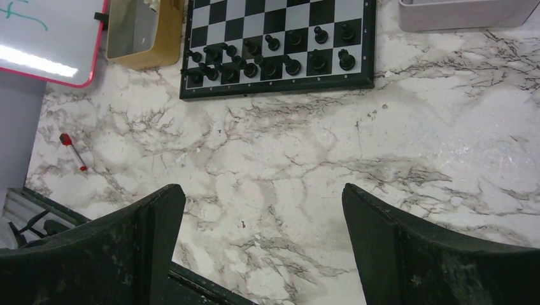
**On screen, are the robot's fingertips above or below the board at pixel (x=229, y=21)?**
below

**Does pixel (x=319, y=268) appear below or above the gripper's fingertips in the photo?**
below

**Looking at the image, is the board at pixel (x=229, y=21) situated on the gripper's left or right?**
left

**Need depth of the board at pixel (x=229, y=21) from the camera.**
~39.4 centimeters

